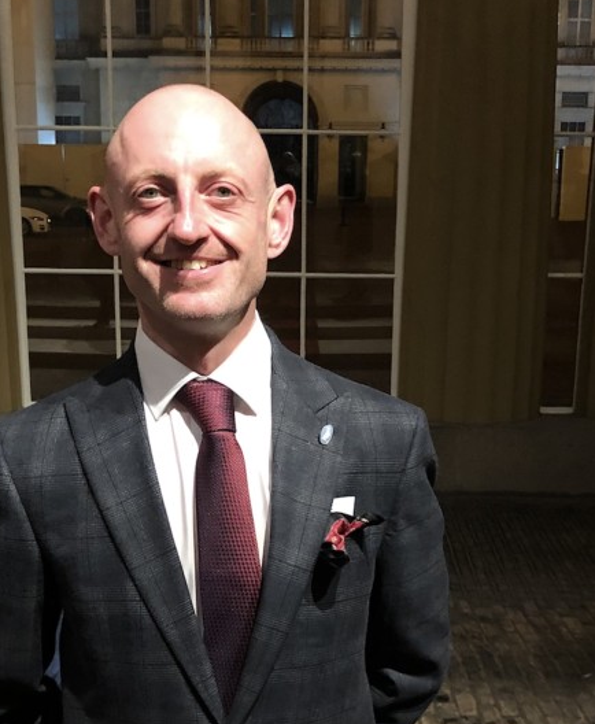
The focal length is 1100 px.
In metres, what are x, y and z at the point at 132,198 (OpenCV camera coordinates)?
(-0.19, -0.19, 1.28)

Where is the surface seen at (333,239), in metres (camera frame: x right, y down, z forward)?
(0.71, -2.36, 21.63)

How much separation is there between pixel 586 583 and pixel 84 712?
4.14 m

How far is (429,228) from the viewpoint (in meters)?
6.22

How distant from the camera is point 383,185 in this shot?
7.31m

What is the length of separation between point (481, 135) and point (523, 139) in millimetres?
226

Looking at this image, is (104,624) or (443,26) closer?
(104,624)

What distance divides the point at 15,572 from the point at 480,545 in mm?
4539

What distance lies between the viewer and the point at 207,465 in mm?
1293

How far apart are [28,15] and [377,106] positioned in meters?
2.05

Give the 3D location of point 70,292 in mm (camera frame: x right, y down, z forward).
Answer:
(-3160, -951, 15478)

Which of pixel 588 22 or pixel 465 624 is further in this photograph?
pixel 588 22

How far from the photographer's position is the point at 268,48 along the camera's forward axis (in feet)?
21.2

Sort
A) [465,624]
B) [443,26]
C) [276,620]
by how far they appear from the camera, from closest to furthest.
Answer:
1. [276,620]
2. [465,624]
3. [443,26]

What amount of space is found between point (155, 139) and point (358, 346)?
915cm

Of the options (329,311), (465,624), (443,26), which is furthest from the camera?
(329,311)

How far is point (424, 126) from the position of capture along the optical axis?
20.2 feet

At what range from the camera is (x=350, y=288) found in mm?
14731

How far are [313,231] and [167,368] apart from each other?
21.4 m

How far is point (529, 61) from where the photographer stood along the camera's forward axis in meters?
6.10

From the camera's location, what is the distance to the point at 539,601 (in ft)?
16.0

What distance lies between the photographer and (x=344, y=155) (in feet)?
23.4
